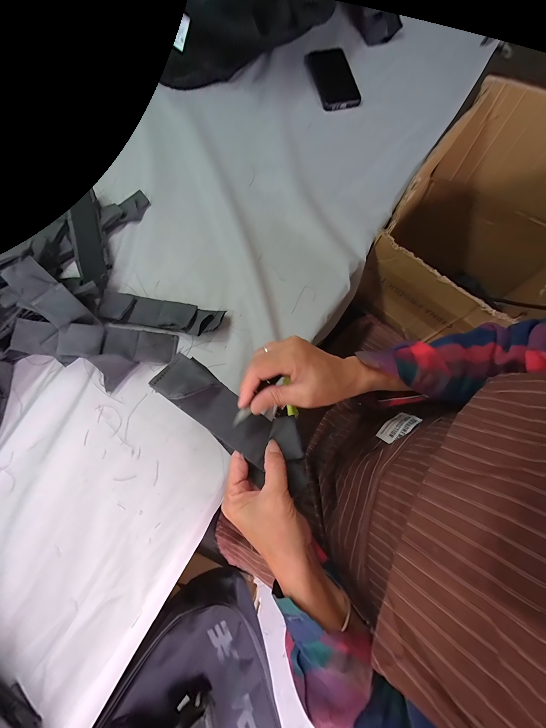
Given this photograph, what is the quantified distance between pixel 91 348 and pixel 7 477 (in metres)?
0.202

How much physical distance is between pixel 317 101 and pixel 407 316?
46.2cm

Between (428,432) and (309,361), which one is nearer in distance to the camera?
(309,361)

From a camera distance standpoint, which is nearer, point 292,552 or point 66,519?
point 292,552

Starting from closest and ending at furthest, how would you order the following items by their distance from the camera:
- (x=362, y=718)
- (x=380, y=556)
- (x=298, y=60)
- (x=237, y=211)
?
(x=362, y=718)
(x=380, y=556)
(x=237, y=211)
(x=298, y=60)

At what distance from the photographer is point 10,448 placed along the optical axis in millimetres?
355

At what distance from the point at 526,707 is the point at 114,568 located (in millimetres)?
380

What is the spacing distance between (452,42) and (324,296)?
1.626 ft

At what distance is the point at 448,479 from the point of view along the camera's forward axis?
0.200 meters

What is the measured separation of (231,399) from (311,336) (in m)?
0.173

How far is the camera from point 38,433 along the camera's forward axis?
0.360 metres

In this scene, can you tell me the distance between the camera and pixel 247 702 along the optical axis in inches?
22.37

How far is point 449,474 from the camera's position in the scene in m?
0.203

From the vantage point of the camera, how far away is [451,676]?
5.69 inches

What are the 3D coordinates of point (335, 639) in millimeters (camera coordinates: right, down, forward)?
(51, 223, 209)

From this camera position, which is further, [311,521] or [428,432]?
[311,521]

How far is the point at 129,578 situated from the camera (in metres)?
0.313

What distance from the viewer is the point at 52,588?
1.022 ft

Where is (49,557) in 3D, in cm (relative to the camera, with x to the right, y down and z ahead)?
(-28.0, 24.2, 32.2)

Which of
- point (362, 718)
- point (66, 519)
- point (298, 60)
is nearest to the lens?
point (362, 718)

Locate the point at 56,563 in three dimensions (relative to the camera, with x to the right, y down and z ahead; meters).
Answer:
(-0.269, 0.248, 0.319)

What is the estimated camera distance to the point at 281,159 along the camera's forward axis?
464 millimetres

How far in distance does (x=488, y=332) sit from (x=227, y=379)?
13.11 inches
